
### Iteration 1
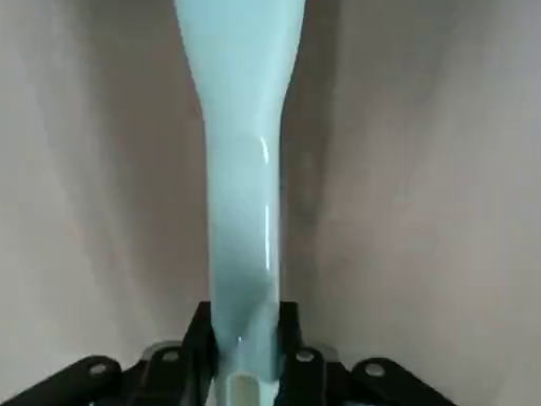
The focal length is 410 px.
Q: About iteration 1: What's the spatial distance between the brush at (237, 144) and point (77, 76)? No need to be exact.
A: The distance separating the brush at (237, 144) and point (77, 76) is roughly 5 inches.
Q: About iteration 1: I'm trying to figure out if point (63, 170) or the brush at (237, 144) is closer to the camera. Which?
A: Looking at point (63, 170) and the brush at (237, 144), the camera sits closer to the brush at (237, 144).

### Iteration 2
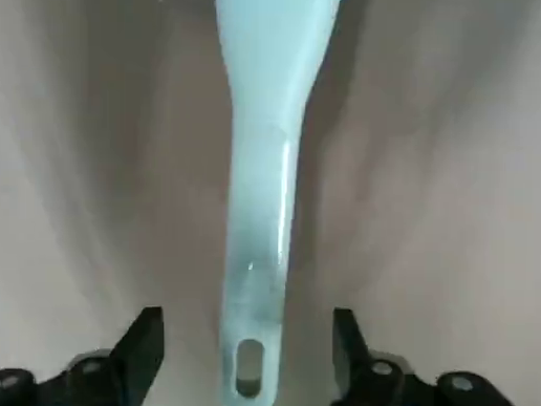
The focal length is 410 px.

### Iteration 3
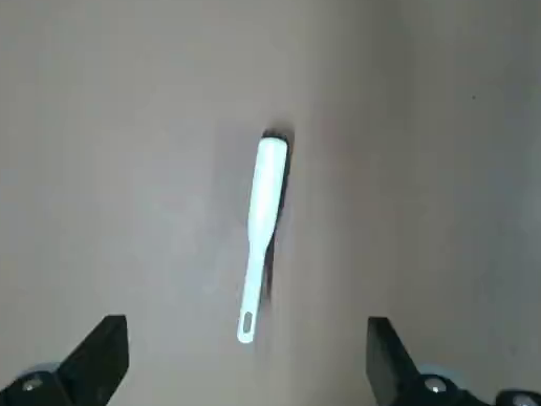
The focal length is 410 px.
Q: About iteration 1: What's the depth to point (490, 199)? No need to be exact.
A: The depth of point (490, 199) is 9 inches.
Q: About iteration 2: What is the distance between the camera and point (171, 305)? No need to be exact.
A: The depth of point (171, 305) is 10 inches.
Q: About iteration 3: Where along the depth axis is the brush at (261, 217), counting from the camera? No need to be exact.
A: The estimated depth of the brush at (261, 217) from the camera is 22 inches.
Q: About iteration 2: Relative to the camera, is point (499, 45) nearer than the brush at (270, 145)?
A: Nope
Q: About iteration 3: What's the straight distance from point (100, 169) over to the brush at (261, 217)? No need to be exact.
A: The distance from point (100, 169) to the brush at (261, 217) is 10 inches.
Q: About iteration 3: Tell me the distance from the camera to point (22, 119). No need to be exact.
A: The depth at point (22, 119) is 23 inches.
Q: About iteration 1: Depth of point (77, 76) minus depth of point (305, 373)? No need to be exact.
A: The difference in camera distance, point (77, 76) minus point (305, 373), is 4 inches.
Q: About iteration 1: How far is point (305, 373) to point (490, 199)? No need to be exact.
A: The direct distance between point (305, 373) and point (490, 199) works out to 7 inches.
